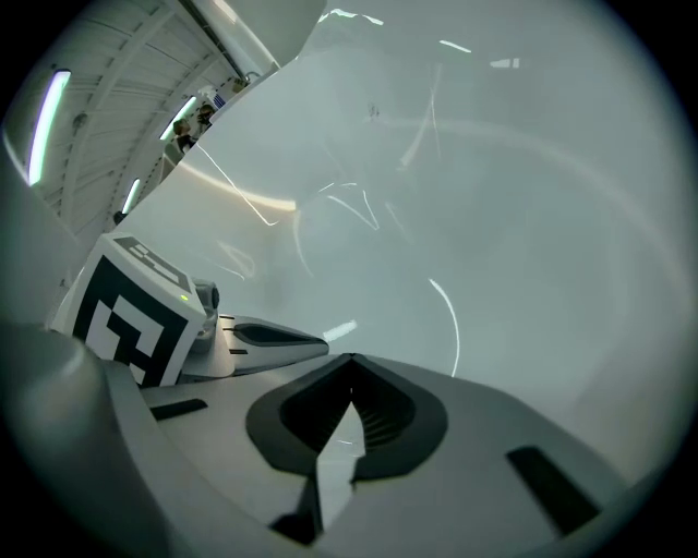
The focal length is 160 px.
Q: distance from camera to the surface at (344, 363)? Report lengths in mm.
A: The z-distance from the camera to the surface at (344, 363) is 91mm.
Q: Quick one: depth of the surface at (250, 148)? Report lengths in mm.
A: The camera is separated from the surface at (250, 148) by 520mm.
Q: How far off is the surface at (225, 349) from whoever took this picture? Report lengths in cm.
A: The distance from the camera to the surface at (225, 349) is 9cm.
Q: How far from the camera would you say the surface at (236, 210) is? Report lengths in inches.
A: From the viewpoint of this photo, the surface at (236, 210) is 22in away.
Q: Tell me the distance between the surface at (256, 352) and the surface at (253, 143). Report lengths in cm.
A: Between the surface at (256, 352) and the surface at (253, 143), the distance is 79cm.
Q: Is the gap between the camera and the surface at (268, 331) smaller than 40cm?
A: yes
